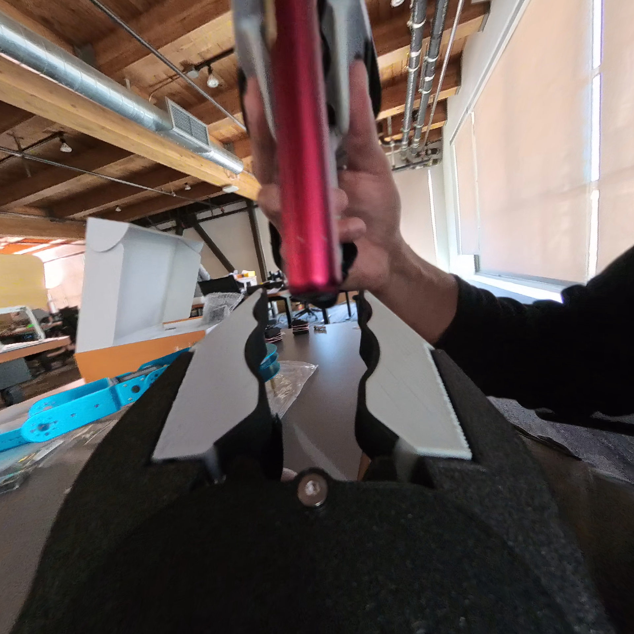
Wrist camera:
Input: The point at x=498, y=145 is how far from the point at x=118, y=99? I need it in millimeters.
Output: Best guess: 3965 mm.
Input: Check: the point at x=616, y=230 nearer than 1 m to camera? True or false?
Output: false
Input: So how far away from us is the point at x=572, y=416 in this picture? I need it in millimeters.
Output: 258 mm, roughly.
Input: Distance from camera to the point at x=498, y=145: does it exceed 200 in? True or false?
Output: false
